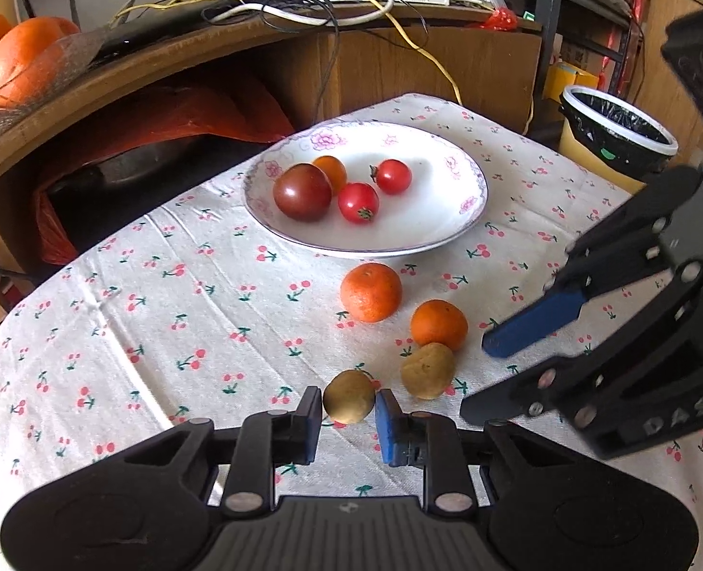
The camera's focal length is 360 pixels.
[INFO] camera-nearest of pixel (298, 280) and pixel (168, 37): pixel (298, 280)
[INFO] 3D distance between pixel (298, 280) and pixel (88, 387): 0.154 m
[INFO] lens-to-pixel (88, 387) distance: 0.169 m
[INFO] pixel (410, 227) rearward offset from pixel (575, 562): 0.219 m
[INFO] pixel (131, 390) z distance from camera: 0.170 m
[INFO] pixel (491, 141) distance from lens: 0.351 m
